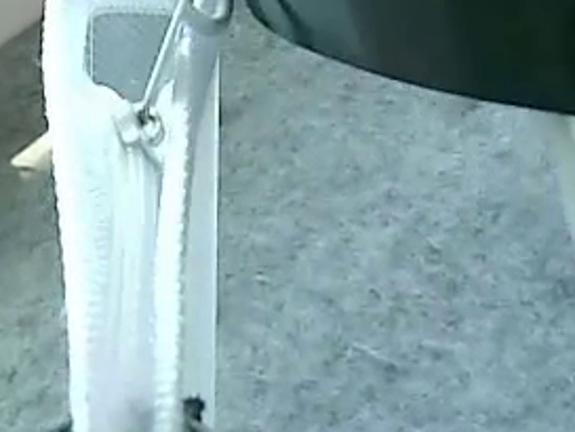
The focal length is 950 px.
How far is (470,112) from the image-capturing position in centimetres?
39.8

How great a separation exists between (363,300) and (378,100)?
103 millimetres

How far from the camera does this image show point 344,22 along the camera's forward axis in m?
0.14

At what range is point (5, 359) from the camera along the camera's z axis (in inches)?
13.64

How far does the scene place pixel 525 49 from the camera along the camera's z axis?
0.12 m

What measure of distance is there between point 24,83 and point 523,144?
0.767 feet

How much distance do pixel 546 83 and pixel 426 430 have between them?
198 millimetres

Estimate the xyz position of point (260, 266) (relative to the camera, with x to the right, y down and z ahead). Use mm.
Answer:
(-10, 19, 360)

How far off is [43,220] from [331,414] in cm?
15.6

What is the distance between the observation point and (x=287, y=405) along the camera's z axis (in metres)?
0.32

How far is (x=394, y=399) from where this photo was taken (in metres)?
0.31

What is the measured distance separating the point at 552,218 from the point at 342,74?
0.12m

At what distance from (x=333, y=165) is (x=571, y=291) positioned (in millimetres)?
104

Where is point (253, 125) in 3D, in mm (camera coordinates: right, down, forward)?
(-15, -39, 413)

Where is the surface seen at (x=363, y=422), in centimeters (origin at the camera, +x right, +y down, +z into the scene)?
(2.4, 6.6, 31.0)

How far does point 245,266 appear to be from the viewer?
1.184 ft

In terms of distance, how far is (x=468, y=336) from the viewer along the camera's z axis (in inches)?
12.87

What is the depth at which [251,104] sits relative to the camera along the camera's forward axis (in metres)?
0.42
